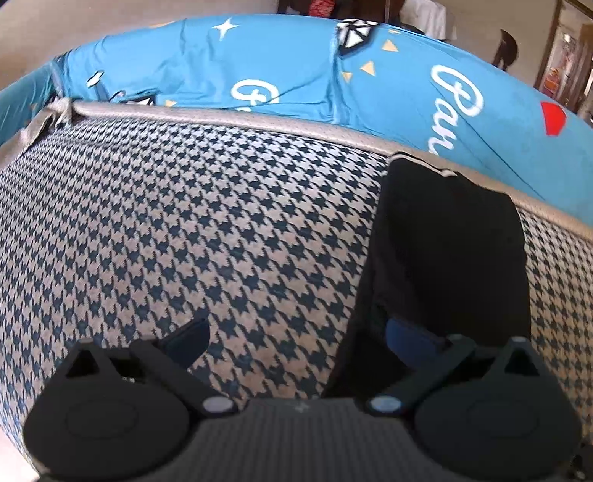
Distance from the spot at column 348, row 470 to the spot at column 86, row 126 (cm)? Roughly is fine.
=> about 65cm
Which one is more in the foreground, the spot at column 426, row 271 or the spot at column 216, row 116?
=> the spot at column 426, row 271
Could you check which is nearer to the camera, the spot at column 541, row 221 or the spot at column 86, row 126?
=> the spot at column 541, row 221
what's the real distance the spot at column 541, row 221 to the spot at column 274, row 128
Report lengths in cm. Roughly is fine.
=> about 43cm
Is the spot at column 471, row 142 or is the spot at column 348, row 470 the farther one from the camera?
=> the spot at column 471, row 142
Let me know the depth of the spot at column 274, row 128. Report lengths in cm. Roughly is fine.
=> about 39cm
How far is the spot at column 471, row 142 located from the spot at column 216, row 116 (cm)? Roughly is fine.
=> about 39cm
